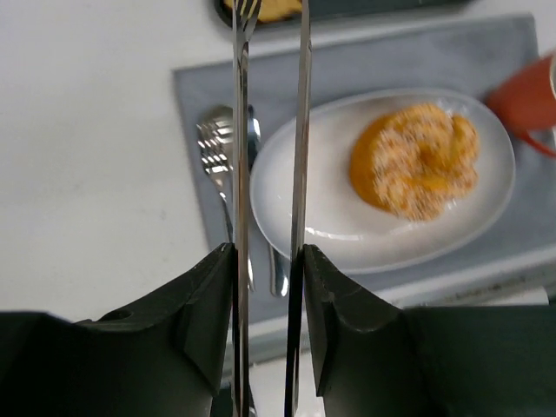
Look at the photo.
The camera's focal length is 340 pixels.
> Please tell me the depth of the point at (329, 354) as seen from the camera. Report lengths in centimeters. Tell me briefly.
Estimated at 7.3 cm.
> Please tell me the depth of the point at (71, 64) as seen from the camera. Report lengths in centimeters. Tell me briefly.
Estimated at 36.2 cm.
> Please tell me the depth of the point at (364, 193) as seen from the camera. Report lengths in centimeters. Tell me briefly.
Estimated at 38.6 cm.
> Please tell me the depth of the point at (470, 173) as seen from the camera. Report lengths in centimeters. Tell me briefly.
Estimated at 34.1 cm.
